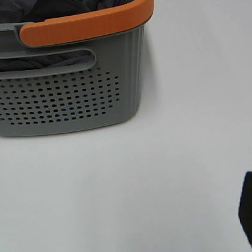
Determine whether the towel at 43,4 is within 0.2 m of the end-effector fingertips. Nope.
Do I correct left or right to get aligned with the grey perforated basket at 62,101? Confirmed: left.
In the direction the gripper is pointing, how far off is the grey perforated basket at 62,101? I'd say 27.0 cm.
